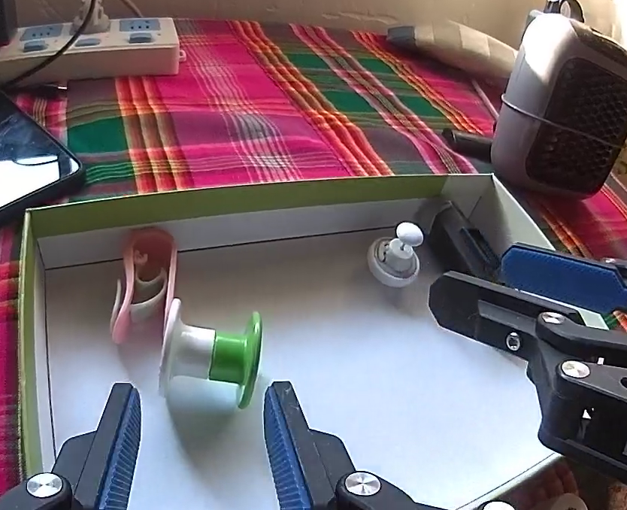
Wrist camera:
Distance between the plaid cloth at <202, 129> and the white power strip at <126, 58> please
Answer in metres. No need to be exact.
0.10
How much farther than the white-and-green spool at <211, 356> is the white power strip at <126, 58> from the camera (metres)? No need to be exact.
0.16
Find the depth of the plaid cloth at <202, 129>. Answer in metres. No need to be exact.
0.27
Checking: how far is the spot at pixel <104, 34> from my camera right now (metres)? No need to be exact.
0.31
